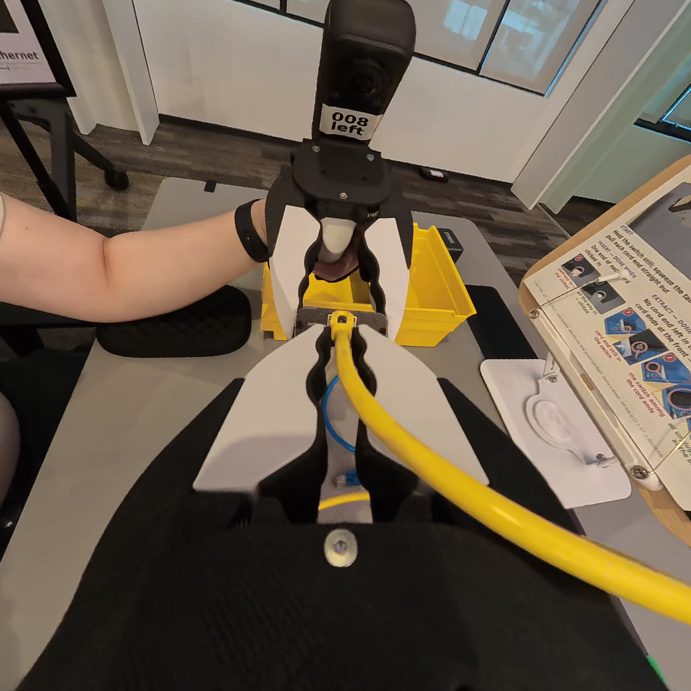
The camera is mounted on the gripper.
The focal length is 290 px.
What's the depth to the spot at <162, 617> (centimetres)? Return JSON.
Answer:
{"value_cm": 4.3}
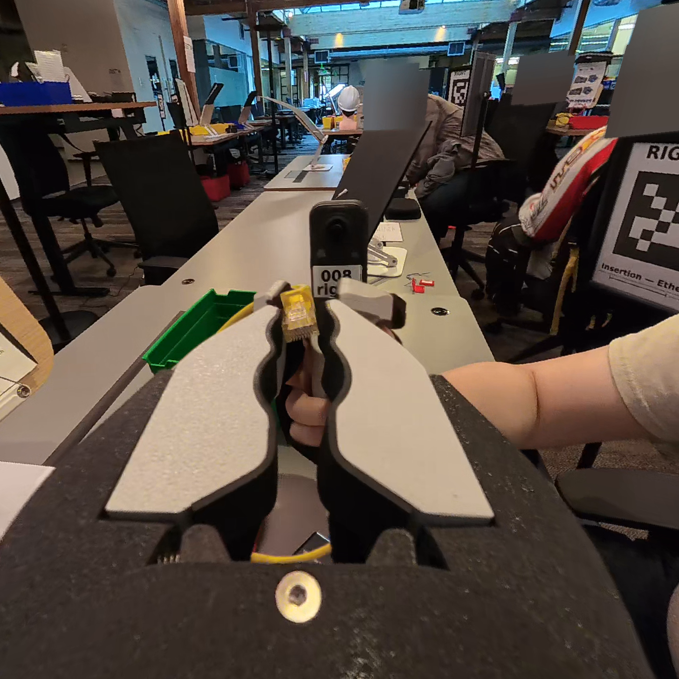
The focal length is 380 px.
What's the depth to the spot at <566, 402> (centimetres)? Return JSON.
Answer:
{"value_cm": 41.6}
